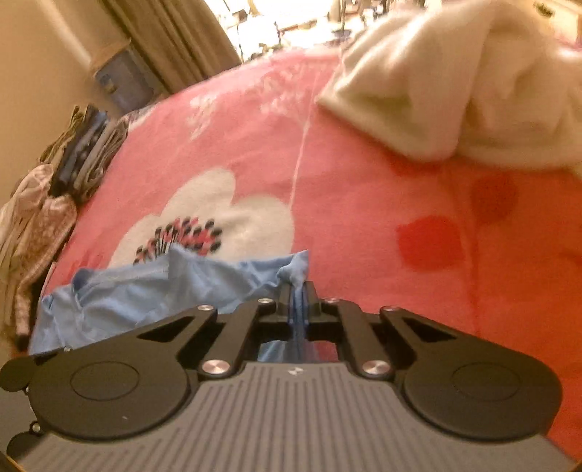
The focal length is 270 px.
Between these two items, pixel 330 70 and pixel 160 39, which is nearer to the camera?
pixel 330 70

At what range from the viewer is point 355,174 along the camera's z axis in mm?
222

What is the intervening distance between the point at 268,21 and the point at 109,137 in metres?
1.78

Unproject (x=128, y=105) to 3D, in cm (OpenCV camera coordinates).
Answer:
(-98.6, -75.2, 129.8)

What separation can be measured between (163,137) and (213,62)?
112.6cm

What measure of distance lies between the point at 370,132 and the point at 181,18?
1.42 meters

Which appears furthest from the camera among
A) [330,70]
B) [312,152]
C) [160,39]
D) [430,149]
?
[160,39]

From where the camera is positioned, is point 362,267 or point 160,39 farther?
point 160,39

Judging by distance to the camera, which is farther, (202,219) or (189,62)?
(189,62)

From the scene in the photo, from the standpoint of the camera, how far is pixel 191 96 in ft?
1.66

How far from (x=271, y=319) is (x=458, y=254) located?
131mm

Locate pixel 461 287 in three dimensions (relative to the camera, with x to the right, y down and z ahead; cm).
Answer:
(10.2, 3.5, 13.9)

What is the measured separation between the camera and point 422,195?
0.19m

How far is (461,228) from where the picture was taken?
160mm

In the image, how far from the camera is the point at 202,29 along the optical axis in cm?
108.9

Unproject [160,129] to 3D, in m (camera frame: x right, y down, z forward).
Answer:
(-0.260, -0.200, 0.468)

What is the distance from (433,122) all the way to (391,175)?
57 millimetres

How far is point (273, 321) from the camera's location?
0.285ft

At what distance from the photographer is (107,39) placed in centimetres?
103.0

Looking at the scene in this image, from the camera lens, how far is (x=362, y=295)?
0.16 meters

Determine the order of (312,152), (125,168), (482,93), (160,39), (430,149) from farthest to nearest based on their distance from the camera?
(160,39)
(125,168)
(312,152)
(430,149)
(482,93)

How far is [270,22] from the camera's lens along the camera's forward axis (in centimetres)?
163.3

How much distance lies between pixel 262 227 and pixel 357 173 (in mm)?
91
